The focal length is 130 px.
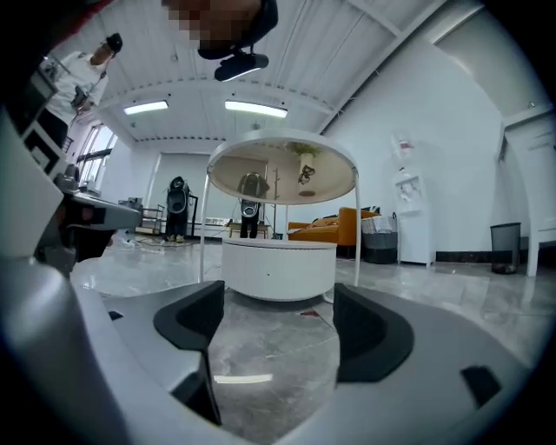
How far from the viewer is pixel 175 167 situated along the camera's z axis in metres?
3.191

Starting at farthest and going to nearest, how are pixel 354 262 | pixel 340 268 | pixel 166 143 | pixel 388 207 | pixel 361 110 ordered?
pixel 166 143 → pixel 361 110 → pixel 388 207 → pixel 354 262 → pixel 340 268

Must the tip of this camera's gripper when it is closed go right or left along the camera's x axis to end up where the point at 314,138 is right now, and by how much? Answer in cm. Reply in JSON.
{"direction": "right", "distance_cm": 9.1}

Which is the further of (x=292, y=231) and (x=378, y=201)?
(x=292, y=231)

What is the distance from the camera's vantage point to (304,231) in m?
2.082

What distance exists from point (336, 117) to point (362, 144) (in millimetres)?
1149

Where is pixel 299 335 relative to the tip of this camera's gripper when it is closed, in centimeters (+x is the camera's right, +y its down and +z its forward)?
(5.5, 19.7, 12.2)

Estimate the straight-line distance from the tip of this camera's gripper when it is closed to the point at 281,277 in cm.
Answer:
21.8

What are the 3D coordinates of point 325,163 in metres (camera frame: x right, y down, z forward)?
(0.141, -0.165, 0.357)

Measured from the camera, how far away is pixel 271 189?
2.001 ft

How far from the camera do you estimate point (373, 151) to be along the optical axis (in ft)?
4.900

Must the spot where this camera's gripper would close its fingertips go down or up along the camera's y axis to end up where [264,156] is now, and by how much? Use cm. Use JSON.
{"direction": "up", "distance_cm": 22.8}

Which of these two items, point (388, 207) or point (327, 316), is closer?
point (327, 316)

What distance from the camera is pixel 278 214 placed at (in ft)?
11.683

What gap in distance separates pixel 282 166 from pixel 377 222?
99.6cm

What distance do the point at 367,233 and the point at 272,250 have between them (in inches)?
43.39

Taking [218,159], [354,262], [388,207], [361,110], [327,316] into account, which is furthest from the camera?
[361,110]

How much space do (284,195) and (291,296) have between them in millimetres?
504

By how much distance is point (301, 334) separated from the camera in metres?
0.231

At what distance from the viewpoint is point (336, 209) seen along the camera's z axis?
2308 mm

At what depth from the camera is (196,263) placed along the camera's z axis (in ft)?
2.583

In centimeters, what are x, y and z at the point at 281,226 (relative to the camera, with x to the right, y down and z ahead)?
(12.5, 18.1, 354.8)

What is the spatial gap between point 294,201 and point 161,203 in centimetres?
406.1

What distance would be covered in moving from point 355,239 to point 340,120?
7.977ft

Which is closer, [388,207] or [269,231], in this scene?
[388,207]

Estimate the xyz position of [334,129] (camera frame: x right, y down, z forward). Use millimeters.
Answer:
(1229, -1936, 2349)

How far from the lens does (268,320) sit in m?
0.284
